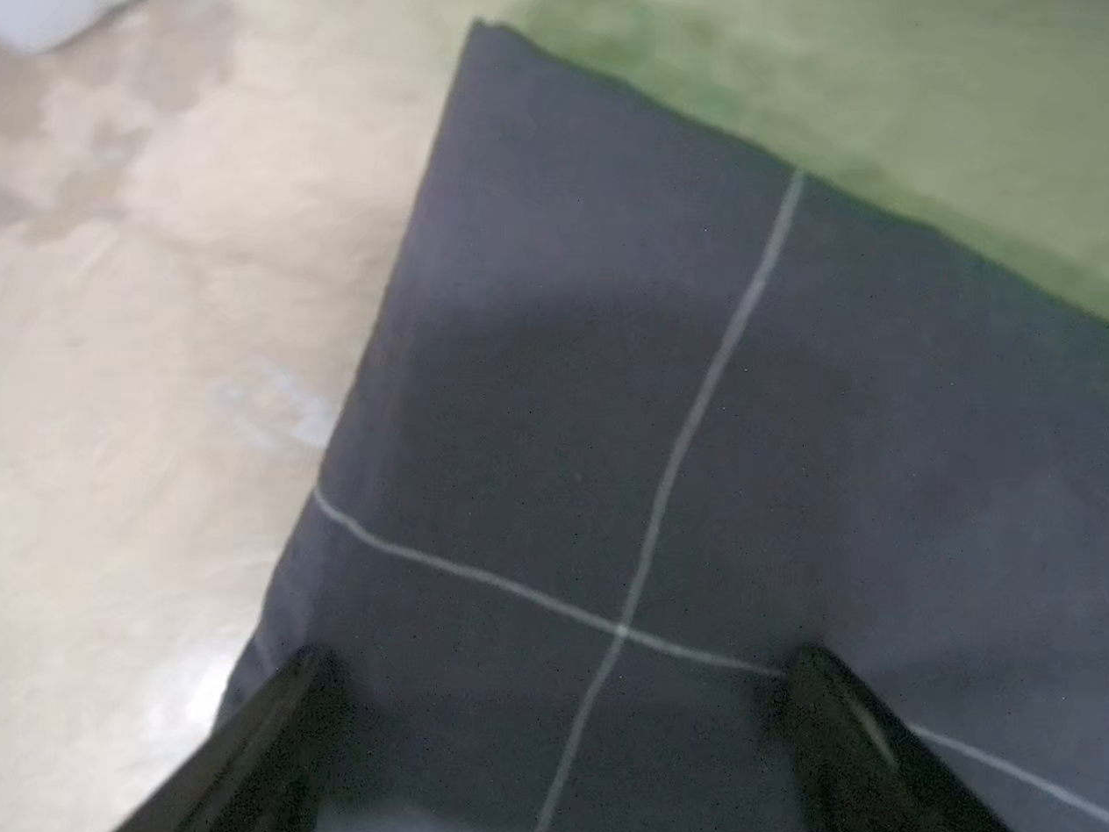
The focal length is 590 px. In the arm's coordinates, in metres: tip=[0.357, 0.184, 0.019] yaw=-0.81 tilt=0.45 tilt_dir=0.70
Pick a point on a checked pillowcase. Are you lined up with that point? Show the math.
Checked pillowcase: at (866, 395)
Going straight down, the gripper lands at: (563, 688)
Gap right in the picture: about 0.048 m
Gap up in the picture: about 0.045 m
Picture right, in the arm's axes = (cos(yaw), sin(yaw)) = (cos(-0.81), sin(-0.81)) = (0.689, -0.724)
Picture up, in the arm's axes = (-sin(yaw), cos(yaw)) = (0.724, 0.689)
Move = gap right * picture right + gap up * picture up = 0.048 * (0.689, -0.724) + 0.045 * (0.724, 0.689) = (0.066, -0.004) m
New position = tip + move = (0.357, 0.184) + (0.066, -0.004) = (0.423, 0.180) m
Length of the move = sqrt(0.066^2 + (-0.004)^2) = 0.066 m
Lined up (within 0.02 m)? 0.066 >= 0.02, so no
